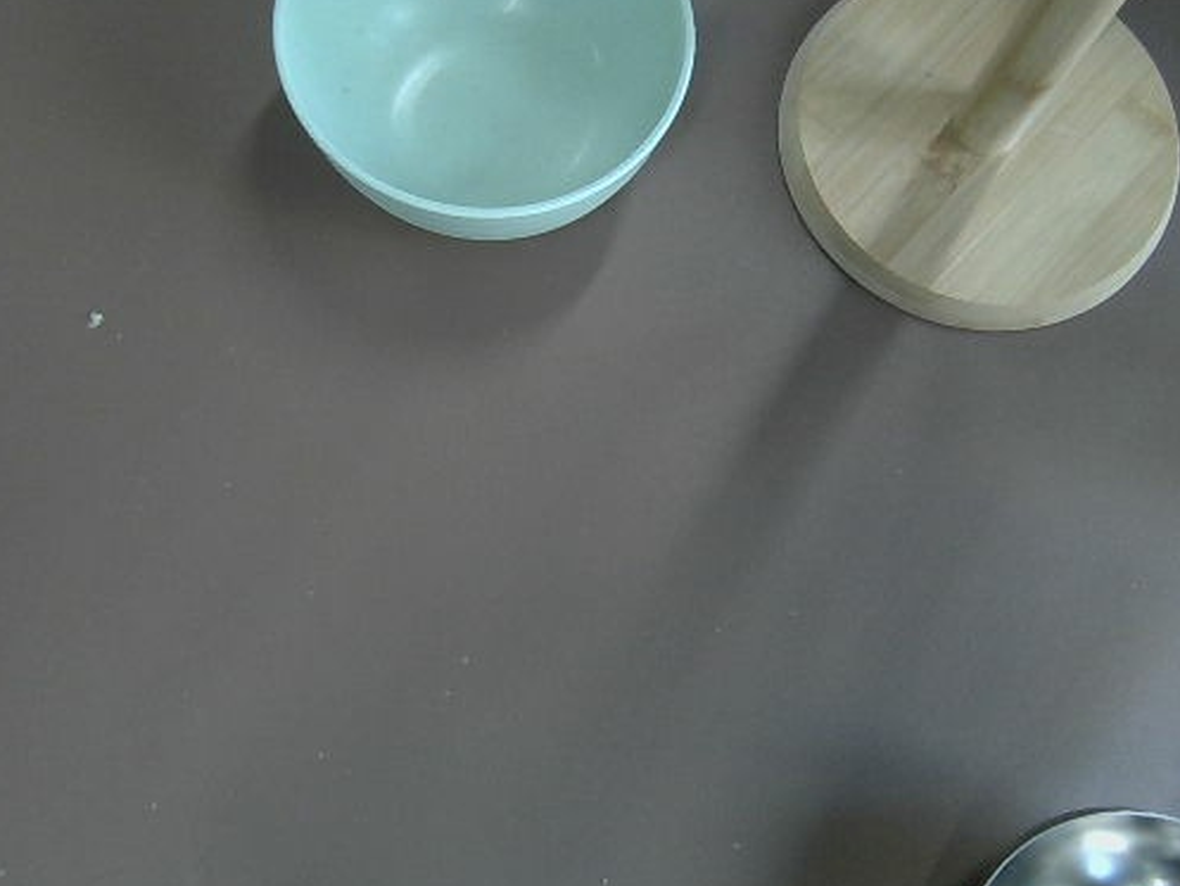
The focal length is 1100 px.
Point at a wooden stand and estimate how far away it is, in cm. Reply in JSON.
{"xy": [984, 148], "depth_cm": 39.5}
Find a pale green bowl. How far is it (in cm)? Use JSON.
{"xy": [487, 89], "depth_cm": 40.0}
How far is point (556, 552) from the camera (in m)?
0.37
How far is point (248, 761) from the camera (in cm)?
34.8
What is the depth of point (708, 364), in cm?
38.8
